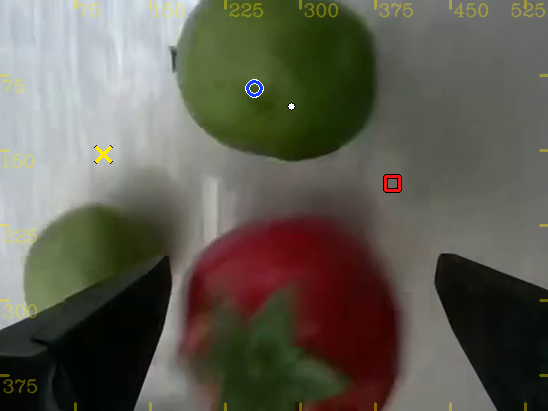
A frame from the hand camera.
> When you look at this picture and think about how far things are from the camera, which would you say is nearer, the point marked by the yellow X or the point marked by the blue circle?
the point marked by the blue circle
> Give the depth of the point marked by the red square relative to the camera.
138 millimeters or so.
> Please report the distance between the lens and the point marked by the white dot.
About 82 millimeters.
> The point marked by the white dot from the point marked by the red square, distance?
Around 70 millimeters.
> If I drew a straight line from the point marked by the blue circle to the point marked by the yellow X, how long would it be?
approx 92 millimeters
